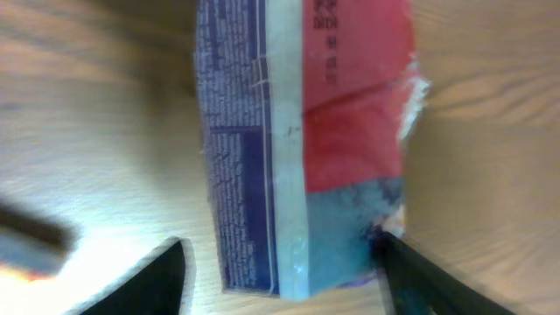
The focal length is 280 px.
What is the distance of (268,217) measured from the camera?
0.081 m

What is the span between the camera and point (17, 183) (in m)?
0.140

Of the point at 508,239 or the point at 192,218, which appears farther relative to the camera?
the point at 508,239

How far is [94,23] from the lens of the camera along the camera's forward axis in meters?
0.149

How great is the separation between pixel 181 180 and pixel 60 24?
10.1 centimetres

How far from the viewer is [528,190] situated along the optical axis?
1.123 ft

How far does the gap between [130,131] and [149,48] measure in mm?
48

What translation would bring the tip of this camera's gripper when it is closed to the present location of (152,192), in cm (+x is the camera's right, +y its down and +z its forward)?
(-7.3, -1.3, 7.2)

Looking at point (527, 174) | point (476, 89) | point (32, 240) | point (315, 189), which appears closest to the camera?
point (315, 189)

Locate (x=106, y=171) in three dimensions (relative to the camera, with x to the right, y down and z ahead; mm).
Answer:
(-95, 9, 156)

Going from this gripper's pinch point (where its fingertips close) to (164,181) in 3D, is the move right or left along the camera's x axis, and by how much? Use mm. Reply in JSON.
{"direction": "left", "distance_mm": 67}

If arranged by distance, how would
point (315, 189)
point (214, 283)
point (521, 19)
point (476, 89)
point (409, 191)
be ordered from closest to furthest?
1. point (315, 189)
2. point (214, 283)
3. point (409, 191)
4. point (476, 89)
5. point (521, 19)

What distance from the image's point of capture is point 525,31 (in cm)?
31.9

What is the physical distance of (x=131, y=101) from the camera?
0.520 ft

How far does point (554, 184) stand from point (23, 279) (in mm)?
540

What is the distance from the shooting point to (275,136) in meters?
0.081

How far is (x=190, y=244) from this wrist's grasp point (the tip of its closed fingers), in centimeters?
10.2

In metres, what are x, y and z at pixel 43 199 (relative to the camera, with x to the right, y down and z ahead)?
(-0.121, 0.023, 0.145)

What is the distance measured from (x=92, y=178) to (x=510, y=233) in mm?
423

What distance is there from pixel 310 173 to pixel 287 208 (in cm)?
1.2

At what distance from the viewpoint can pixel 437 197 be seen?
0.896 feet

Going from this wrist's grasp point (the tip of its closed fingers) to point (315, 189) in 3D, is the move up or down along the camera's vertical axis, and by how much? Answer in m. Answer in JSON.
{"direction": "up", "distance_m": 0.025}

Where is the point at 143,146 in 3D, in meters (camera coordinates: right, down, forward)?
(-0.077, -0.006, 0.163)

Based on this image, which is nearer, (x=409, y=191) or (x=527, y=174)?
(x=409, y=191)

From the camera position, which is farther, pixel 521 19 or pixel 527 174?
pixel 527 174

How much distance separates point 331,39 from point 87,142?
0.139 m

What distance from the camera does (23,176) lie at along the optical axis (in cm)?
14.1
